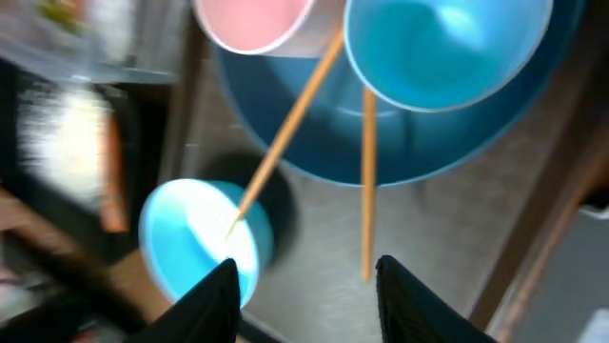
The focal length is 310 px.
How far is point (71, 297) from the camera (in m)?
0.397
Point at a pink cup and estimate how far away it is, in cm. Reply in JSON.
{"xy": [273, 28], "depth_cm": 17.5}
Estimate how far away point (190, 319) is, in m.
0.061
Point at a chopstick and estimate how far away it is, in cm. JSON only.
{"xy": [297, 113], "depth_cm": 19.5}
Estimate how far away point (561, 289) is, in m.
0.171
